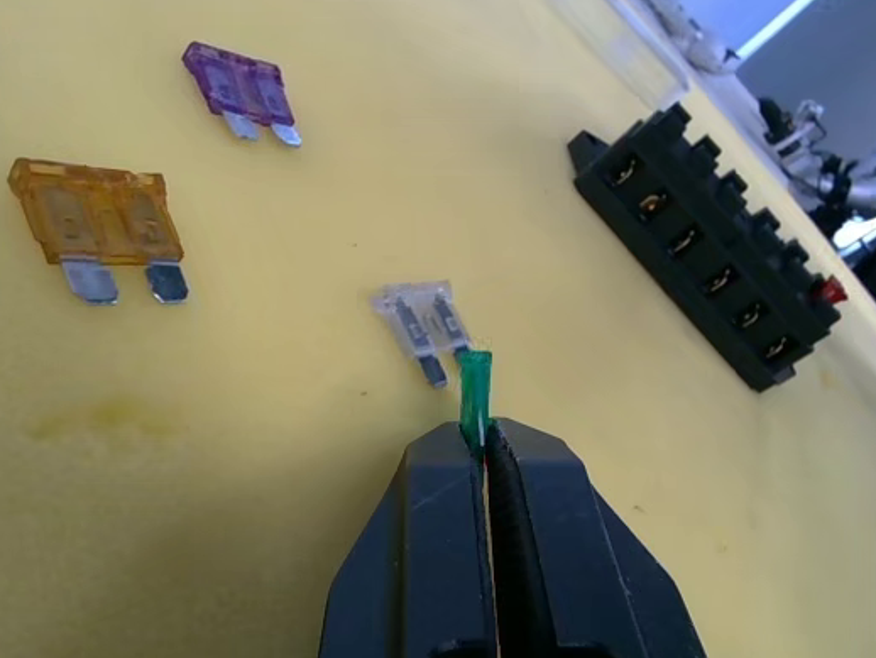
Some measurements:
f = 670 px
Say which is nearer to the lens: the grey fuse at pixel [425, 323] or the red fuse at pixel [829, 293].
the grey fuse
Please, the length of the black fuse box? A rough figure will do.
4 inches
